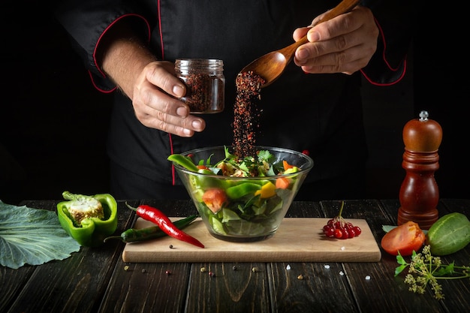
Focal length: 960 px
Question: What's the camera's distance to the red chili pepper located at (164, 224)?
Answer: roughly 1325 millimetres

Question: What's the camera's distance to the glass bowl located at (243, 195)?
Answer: roughly 1259 millimetres

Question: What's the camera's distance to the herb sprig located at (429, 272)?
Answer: roughly 1213 millimetres

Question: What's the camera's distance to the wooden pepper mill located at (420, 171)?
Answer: roughly 1339 millimetres

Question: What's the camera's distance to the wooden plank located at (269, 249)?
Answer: roughly 1273 millimetres

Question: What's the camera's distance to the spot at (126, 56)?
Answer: roughly 1555 millimetres

